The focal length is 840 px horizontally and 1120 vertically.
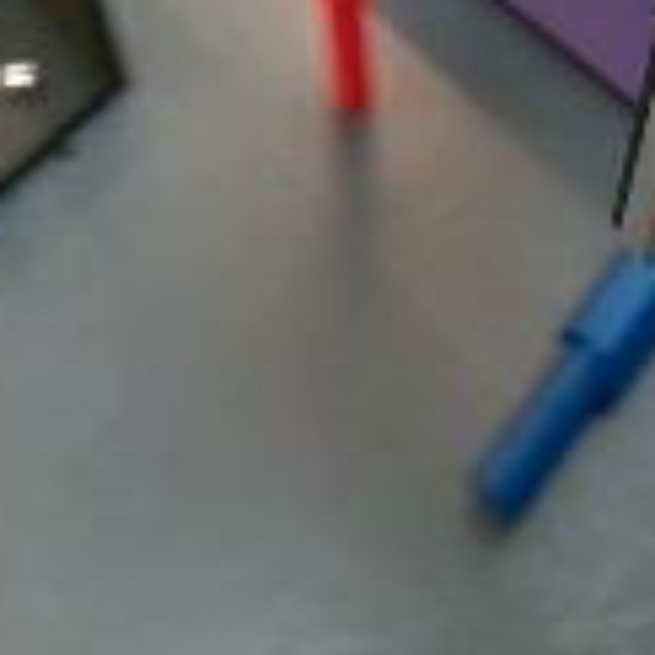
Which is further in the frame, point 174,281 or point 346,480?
point 174,281

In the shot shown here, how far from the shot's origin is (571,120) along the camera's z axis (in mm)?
295

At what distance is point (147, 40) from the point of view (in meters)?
0.333

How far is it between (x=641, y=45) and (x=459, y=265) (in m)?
0.085

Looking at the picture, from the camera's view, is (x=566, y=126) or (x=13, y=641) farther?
(x=566, y=126)

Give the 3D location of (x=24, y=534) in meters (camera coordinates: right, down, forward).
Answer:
(-0.088, 0.044, 0.261)

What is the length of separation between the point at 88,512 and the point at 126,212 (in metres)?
0.082

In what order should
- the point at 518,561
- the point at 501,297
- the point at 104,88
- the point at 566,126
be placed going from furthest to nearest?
1. the point at 104,88
2. the point at 566,126
3. the point at 501,297
4. the point at 518,561

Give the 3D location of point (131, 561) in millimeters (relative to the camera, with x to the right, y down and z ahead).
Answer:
(-55, 49, 254)

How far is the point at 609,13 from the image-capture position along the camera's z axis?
0.276 metres

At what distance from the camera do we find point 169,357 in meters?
0.278

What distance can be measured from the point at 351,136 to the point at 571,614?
0.474 ft

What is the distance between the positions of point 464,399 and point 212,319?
85 millimetres

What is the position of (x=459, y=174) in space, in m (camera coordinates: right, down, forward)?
(0.047, -0.041, 0.292)

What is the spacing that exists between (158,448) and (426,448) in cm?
8.2

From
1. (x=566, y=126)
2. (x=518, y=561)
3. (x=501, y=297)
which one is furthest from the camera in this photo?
(x=566, y=126)

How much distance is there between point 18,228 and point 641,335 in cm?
21.2

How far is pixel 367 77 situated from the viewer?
0.988 ft

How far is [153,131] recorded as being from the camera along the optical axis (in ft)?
1.032

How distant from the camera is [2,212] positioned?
308mm

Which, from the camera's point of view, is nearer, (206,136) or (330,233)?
(330,233)

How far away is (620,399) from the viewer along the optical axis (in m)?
0.254

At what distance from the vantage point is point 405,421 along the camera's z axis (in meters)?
0.260
